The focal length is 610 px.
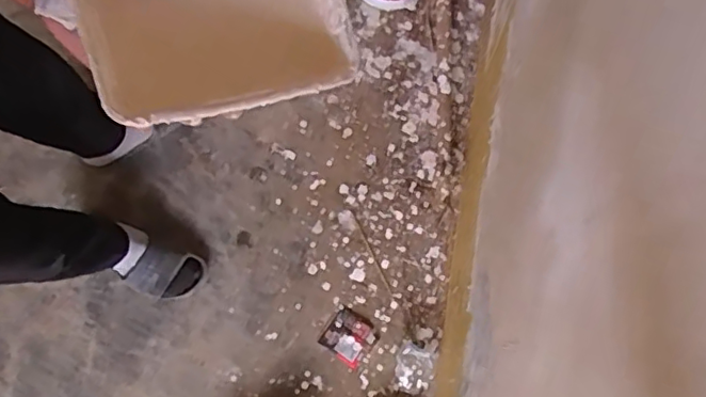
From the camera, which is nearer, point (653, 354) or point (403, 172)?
point (653, 354)

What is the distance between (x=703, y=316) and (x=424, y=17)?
101.3 centimetres

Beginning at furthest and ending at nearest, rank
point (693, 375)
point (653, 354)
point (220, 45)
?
point (220, 45)
point (653, 354)
point (693, 375)

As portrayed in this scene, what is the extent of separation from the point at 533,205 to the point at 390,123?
544mm

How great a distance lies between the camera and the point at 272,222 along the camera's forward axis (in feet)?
4.067

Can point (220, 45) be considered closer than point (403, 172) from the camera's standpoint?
Yes

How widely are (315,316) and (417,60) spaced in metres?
0.569

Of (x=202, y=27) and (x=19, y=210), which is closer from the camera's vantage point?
(x=202, y=27)

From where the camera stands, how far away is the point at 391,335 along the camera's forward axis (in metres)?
1.203

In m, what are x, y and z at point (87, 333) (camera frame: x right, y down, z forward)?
(-0.511, 0.260, 1.185)

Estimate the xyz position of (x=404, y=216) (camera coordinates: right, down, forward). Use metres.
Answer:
(0.105, 0.036, 1.248)

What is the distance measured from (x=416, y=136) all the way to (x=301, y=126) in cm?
23.8

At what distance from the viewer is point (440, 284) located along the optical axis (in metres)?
1.223

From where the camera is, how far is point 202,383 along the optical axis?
3.883 ft

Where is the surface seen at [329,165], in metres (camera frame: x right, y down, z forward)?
(-0.049, -0.066, 1.254)

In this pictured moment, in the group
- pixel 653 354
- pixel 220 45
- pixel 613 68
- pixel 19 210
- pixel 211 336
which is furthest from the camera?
pixel 211 336

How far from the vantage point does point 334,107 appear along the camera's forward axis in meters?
1.275

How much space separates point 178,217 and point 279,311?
27.7 centimetres

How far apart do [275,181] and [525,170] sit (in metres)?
0.572

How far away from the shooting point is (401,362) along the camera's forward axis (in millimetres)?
1158

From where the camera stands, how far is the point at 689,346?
40.0 centimetres

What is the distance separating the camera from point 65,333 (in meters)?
1.181

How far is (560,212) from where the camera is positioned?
2.250ft
